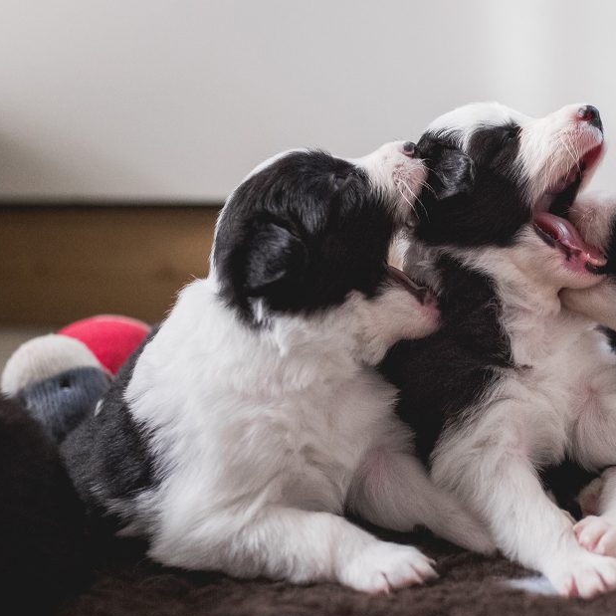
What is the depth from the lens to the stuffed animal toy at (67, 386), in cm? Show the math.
Opposite edges: (147, 324), (47, 432)
True size parallel to the image plane ≈ 7.5 cm
Apparent size = √((147 − 47)² + (432 − 324)²) = 147 px
Focal length ≈ 2160 px
Depth = focal length × true size ÷ apparent size = 2160 × 7.5 ÷ 147 = 110.2 cm
